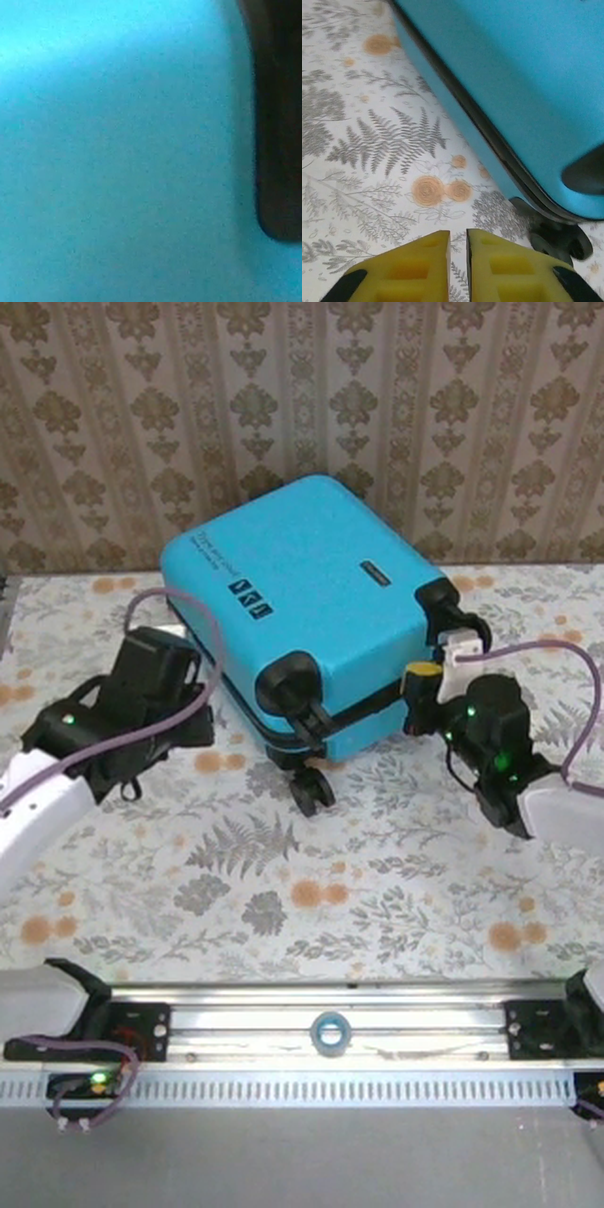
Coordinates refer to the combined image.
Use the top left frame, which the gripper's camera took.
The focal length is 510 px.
- point <301, 282> depth from viewpoint: 5 inches.
- point <61, 142> depth value: 3 inches.
- measured depth of point <259, 5>: 4 inches.
- viewer distance to point <195, 145>: 4 inches.
- point <110, 221> depth estimate: 4 inches.
